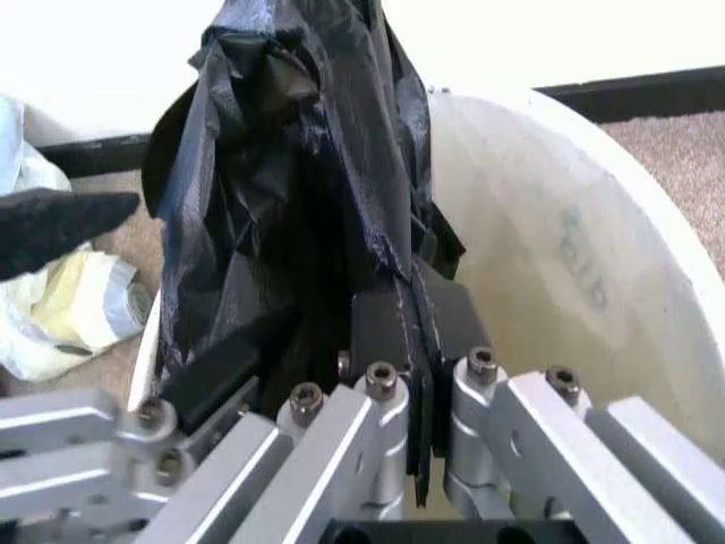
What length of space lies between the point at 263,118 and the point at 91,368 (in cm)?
45.9

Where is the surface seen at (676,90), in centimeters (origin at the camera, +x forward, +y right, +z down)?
(44.2, 39.2, -16.9)

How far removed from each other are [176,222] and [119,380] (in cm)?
40.4

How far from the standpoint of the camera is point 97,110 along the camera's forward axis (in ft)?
1.66

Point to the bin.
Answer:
(544, 273)

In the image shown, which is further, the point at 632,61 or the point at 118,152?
the point at 118,152

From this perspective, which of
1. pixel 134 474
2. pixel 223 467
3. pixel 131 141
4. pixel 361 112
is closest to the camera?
pixel 223 467

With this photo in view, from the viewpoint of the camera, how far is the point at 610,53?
0.41 metres

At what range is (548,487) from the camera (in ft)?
0.23

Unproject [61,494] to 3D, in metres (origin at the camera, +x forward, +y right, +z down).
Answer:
(0.086, -0.069, 0.039)

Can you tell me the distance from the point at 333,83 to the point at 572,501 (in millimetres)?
120

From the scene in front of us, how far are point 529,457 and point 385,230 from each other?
0.222 feet

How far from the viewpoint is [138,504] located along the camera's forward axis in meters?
0.09

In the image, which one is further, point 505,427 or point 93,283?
point 93,283

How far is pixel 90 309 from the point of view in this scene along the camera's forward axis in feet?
1.46

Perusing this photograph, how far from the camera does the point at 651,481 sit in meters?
0.07

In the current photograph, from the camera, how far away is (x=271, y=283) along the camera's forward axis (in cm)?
14.5

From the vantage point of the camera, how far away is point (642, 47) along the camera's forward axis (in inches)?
15.86
